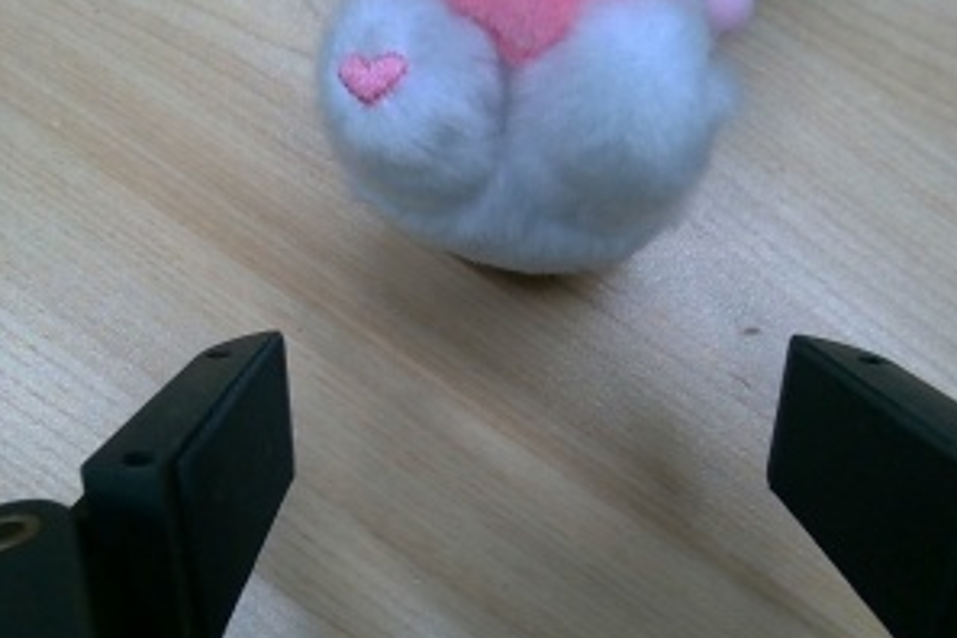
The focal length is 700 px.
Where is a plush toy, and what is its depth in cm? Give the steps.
Pixel: (526, 91)
Endpoints: (327, 119), (720, 119)
Size in pixels = 720 - 327 = 393 px
True size ≈ 4.4 cm
Distance = focal length * true size / size in pixels = 700 * 4.4 / 393 = 7.8 cm
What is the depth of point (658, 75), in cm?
7.2
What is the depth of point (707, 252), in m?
0.125
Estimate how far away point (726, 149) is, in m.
0.129
